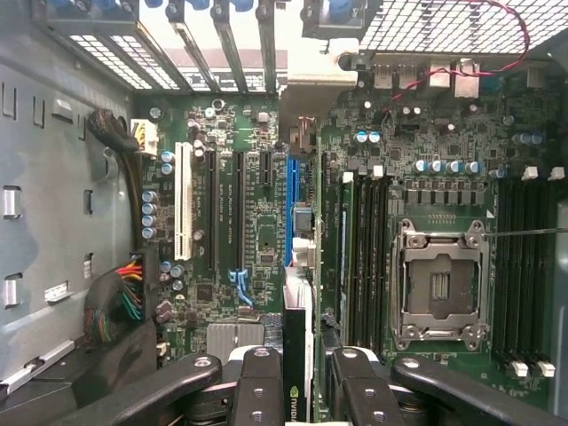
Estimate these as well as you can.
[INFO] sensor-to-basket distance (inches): basket not visible
